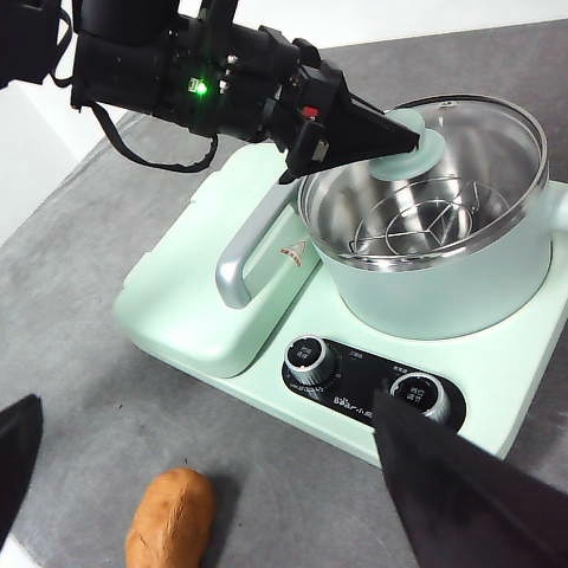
Want the orange-brown potato located at [170, 516] closer to the image centre? Push it from which side, left or right?
Answer: left
With col = 1 - int(2 * x / width), which index would the orange-brown potato located at [170, 516] get, column 0 or column 1?
Answer: column 1
